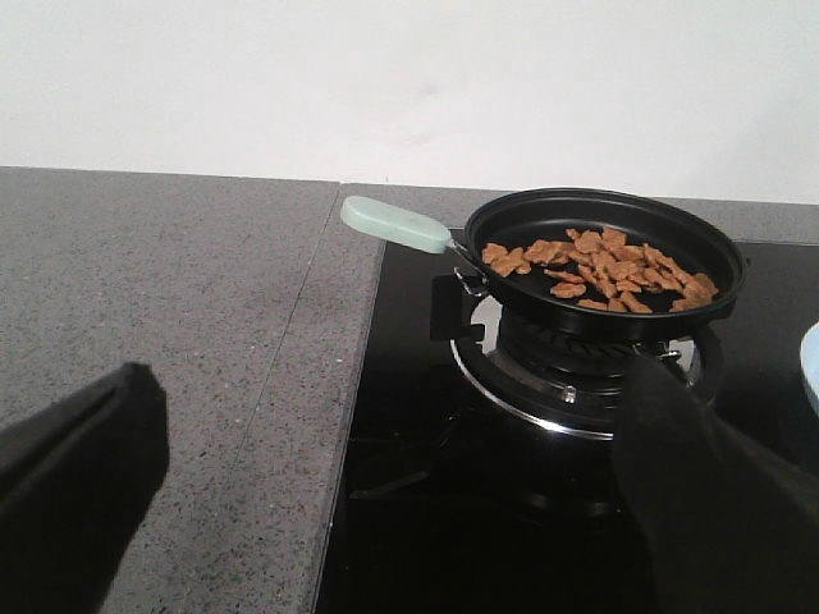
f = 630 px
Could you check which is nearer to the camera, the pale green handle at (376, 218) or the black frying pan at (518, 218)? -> pale green handle
